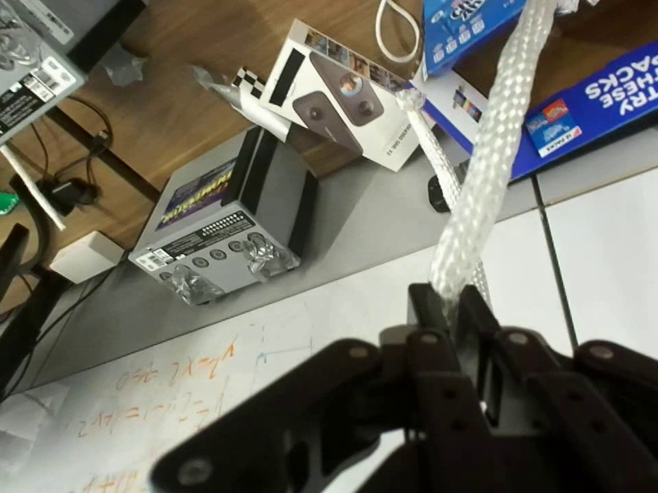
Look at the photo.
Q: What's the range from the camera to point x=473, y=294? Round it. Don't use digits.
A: sixteen centimetres
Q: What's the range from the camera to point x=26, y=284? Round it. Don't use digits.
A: one hundred sixteen centimetres
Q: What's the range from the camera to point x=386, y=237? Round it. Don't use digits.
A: seventy-one centimetres
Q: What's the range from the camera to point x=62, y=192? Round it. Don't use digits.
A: ninety-five centimetres
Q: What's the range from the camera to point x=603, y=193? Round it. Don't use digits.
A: fifty-three centimetres
